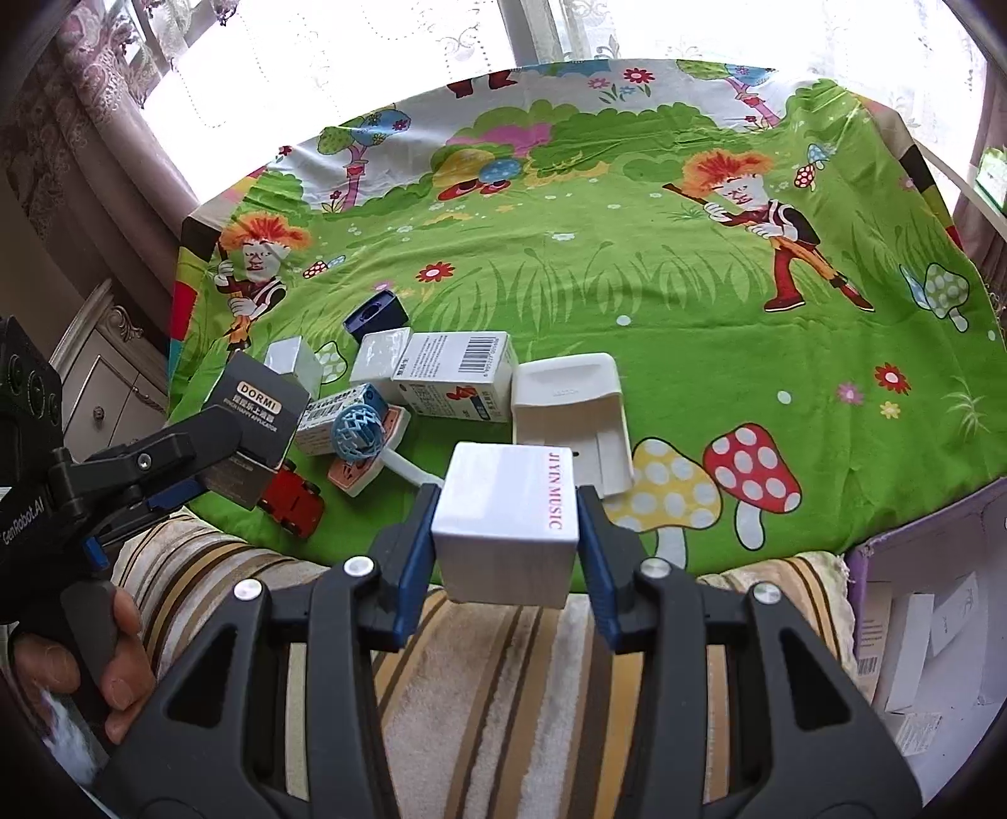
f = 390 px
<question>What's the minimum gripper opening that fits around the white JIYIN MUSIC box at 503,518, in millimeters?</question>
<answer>39 millimeters.</answer>
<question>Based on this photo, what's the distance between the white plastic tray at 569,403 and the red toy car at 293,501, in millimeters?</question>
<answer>181 millimeters.</answer>
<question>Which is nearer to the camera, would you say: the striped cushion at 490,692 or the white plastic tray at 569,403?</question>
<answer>The striped cushion.</answer>
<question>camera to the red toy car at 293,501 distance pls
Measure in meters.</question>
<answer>0.212 meters.</answer>
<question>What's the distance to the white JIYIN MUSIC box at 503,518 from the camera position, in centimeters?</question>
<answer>10.2 centimeters.</answer>
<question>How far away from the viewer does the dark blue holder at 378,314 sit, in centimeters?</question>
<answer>29.7 centimeters.</answer>
